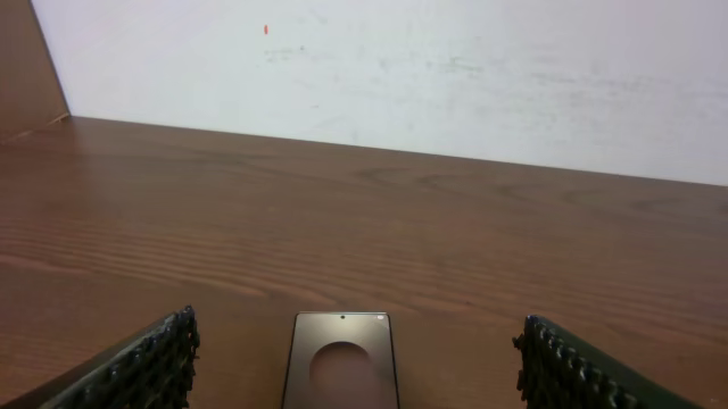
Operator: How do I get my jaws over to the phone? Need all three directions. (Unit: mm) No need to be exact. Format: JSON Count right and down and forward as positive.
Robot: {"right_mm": -19, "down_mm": 152, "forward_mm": 126}
